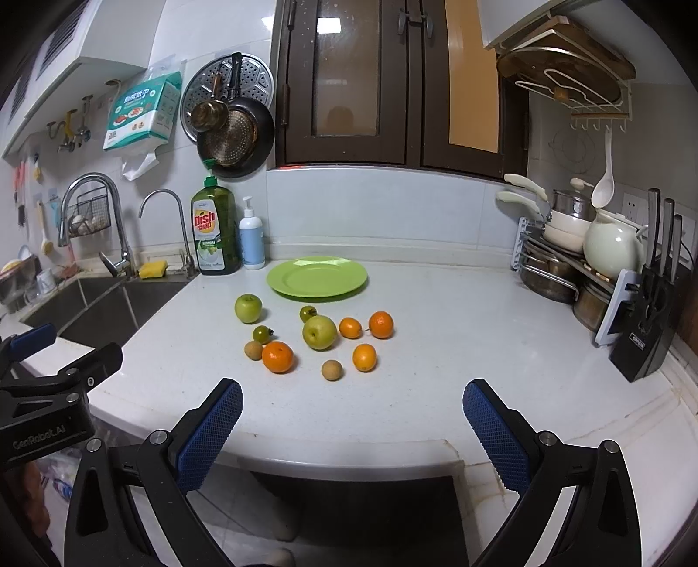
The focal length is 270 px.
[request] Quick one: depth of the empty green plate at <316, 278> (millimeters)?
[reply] 610 millimeters
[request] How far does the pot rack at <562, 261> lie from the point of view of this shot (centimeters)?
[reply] 49.6 centimeters
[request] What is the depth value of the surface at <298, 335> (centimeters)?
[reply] 42.1 centimeters
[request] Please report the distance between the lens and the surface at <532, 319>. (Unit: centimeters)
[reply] 47.5 centimeters
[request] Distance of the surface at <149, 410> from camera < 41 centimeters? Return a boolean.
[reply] true
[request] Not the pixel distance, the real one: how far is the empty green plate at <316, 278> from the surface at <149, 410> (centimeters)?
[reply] 44.5 centimeters
